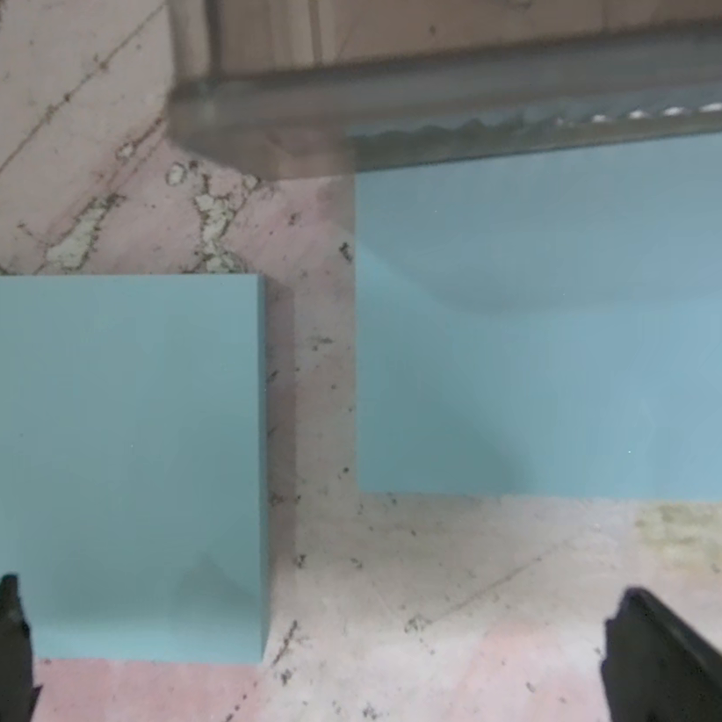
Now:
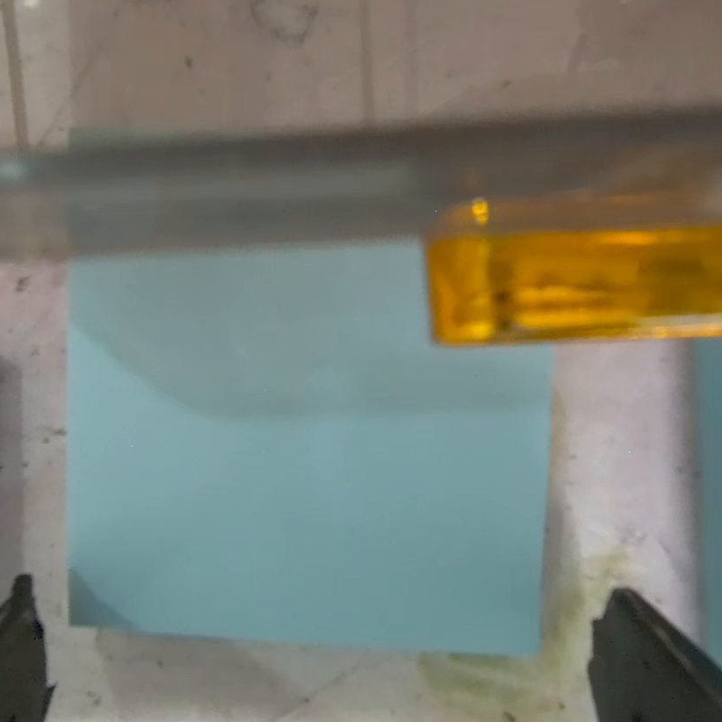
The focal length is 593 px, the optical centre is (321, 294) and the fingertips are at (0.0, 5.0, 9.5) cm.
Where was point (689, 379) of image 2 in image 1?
out of view
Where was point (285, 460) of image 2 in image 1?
[537, 347]
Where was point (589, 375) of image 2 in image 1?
out of view
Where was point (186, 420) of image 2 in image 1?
[453, 318]
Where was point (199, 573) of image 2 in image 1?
[465, 444]
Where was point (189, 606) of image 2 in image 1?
[456, 471]
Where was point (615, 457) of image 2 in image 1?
out of view
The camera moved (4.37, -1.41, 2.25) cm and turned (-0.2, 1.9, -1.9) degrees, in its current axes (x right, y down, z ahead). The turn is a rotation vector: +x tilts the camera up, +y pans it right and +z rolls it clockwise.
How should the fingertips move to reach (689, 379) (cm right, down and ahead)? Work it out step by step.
In image 1: out of view, so can't triangulate
Depth by eye ≈ 10.0 cm
Right of the camera = (x − centre x) × depth ÷ focal length = (689 − 321) × 10.0 ÷ 593 = 6.2 cm
Down from the camera = (y − centre y) × depth ÷ focal length = (379 − 294) × 10.0 ÷ 593 = 1.4 cm
Offset = (right, down, depth) − fingertips = (6.2, 1.4, 10.0) − (0.0, 5.0, 9.5) = (6.2, -3.6, 0.5) cm
Between the fingers? no
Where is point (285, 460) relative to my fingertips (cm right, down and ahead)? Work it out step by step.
In image 1: (537, 347)
Lens distortion: small
With the camera's turn undone = (537, 347) rotated by (0.2, -1.9, 1.9) degrees = (513, 351)
Shift in x = 513 − 285 = 228 px
Pixels from centre = 513 − 321 = 192 px
Depth = (focal length × move right − pixels from centre × move ahead) ÷ shift = (593 × 4.37 − 192 × 2.25) ÷ 228 = (2591.41 − 432) ÷ 228 = 2159.41 ÷ 228 = 9.5 cm
Right of the camera ≈ -0.6 cm
Down from the camera ≈ 2.5 cm
Offset = (right, down, depth) − fingertips = (-0.6, 2.5, 9.5) − (0.0, 5.0, 9.5) = (-0.6, -2.5, 0.0) cm
Between the fingers? no
